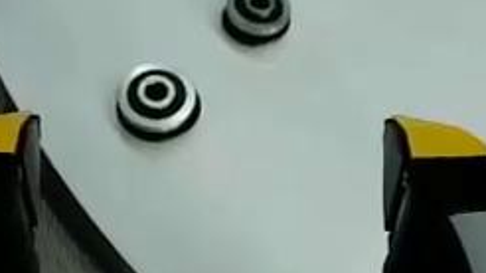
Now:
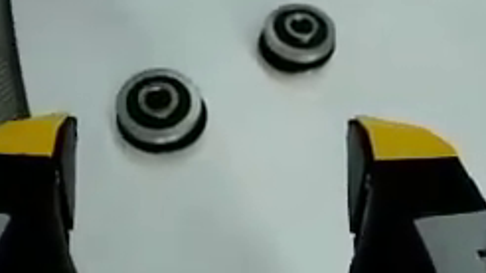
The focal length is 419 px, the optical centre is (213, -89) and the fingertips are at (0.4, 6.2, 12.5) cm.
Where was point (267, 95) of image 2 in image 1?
[240, 70]
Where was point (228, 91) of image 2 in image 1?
[206, 73]
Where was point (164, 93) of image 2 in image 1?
[161, 86]
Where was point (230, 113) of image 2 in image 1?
[214, 93]
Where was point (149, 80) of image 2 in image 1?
[144, 74]
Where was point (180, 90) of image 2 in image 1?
[174, 80]
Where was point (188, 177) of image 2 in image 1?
[193, 161]
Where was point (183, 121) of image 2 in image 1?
[181, 109]
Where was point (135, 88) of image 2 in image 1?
[133, 83]
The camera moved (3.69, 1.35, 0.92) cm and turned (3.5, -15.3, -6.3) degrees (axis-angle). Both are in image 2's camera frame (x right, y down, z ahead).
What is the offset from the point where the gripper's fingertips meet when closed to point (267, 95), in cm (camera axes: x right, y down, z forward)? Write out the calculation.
Match in image 1: (240, 70)
Lens distortion: significant, but it mostly cancels in the depth
With the camera's turn undone = (240, 70) rotated by (-3.5, 15.3, 6.3) degrees = (338, 118)
Disparity in x = 338 - 267 = 71 px
Pixels from centre = 338 - 213 = 125 px
Depth = (focal length * move right - pixels from centre * move ahead) / disparity = (419 * 3.69 - 125 * 0.92) / 71 = (1546.11 - 115) / 71 = 1431.11 / 71 = 20.2 cm
Right of the camera: about 2.8 cm
Down from the camera: about 9.6 cm
From the fingertips = (right, down, depth) - fingertips = (2.8, 9.6, 20.2) - (0.4, 6.2, 12.5) = (2.4, 3.4, 7.7) cm
Would closing now pinch that exact spot? no
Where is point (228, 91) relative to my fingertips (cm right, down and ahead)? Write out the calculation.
Match in image 1: (206, 73)
Lens distortion: significant, but it mostly cancels in the depth
With the camera's turn undone = (206, 73) rotated by (-3.5, 15.3, 6.3) degrees = (301, 113)
Disparity in x = 301 - 228 = 73 px
Pixels from centre = 301 - 213 = 88 px
Depth = (focal length * move right - pixels from centre * move ahead) / disparity = (419 * 3.69 - 88 * 0.92) / 73 = (1546.11 - 80.96) / 73 = 1465.15 / 73 = 20.1 cm
Right of the camera: about 0.7 cm
Down from the camera: about 9.3 cm
From the fingertips = (right, down, depth) - fingertips = (0.7, 9.3, 20.1) - (0.4, 6.2, 12.5) = (0.3, 3.1, 7.6) cm
Would closing now pinch that exact spot? no
